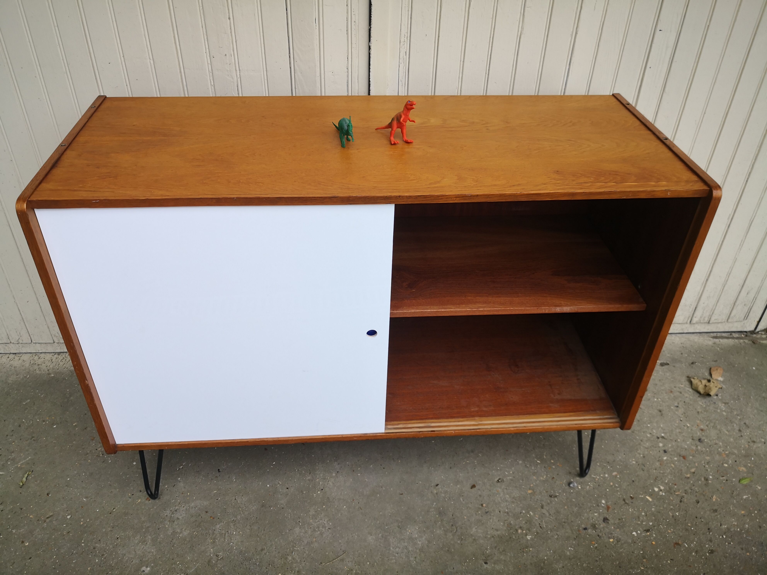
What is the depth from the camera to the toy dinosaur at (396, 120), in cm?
112.9
